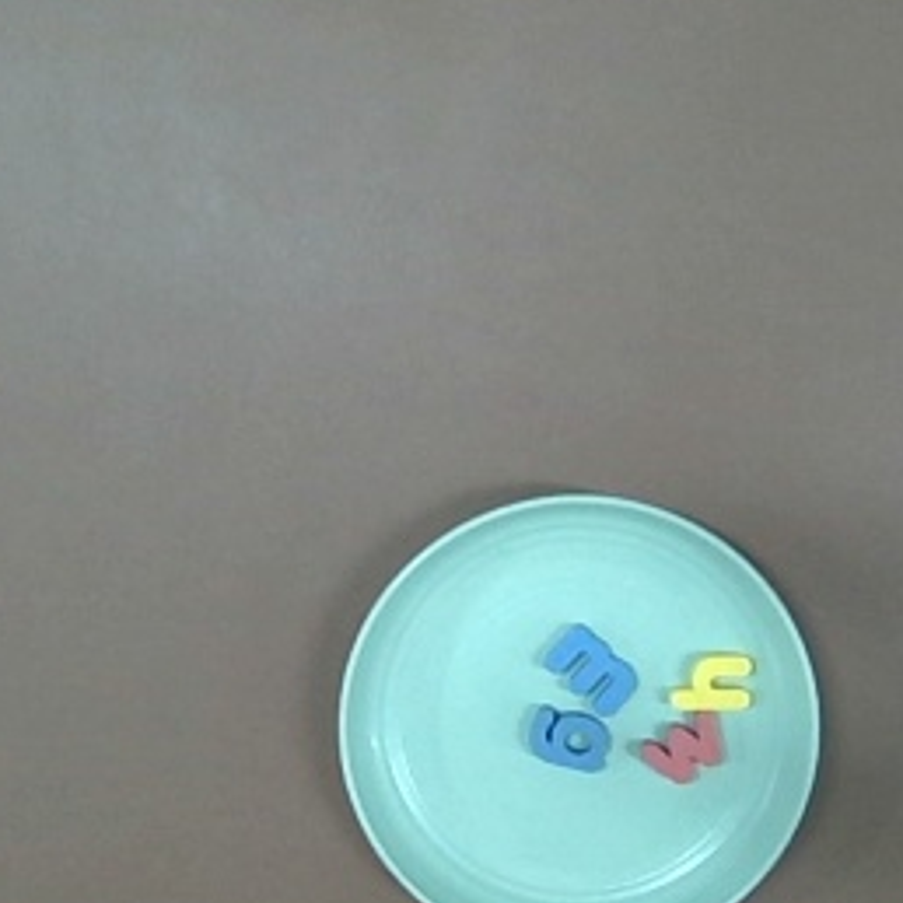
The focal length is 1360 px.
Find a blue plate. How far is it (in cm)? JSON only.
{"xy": [523, 659], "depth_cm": 58.3}
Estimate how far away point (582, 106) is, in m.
0.552
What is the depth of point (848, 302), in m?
0.562
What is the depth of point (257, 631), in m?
0.587
